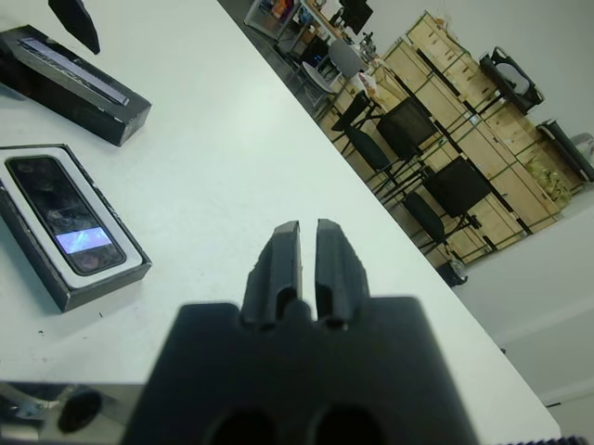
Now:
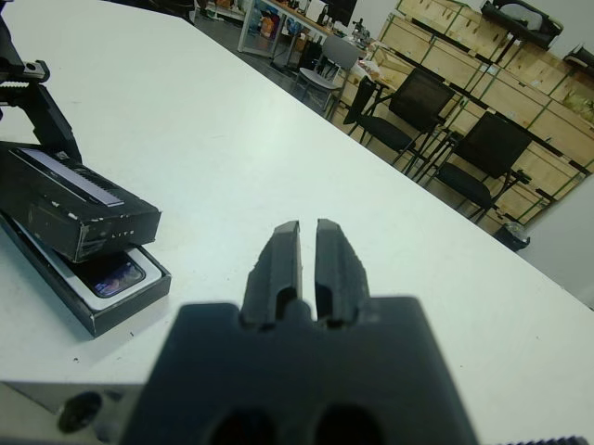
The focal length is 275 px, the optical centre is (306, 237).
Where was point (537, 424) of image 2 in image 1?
out of view
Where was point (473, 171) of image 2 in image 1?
[435, 205]
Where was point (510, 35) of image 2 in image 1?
[498, 92]
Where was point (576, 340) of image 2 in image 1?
[488, 381]
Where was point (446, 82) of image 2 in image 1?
[432, 119]
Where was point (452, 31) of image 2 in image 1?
[449, 72]
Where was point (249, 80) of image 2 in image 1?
[255, 67]
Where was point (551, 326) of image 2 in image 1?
[470, 365]
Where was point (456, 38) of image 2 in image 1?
[451, 80]
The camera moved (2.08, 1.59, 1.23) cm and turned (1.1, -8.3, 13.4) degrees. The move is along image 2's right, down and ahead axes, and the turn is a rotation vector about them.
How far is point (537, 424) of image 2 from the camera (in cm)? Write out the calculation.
Same point in image 1: out of view, so can't triangulate
Estimated depth ~ 25.1 cm
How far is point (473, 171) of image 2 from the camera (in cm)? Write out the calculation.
Same point in image 1: (435, 205)
Lens distortion: small
With the camera's turn undone = (435, 205) rotated by (-1.1, 8.3, -13.4) degrees = (475, 172)
Parallax in x = 475 - 473 = 2 px, too small to triangulate
Estimated depth ~ 237.2 cm
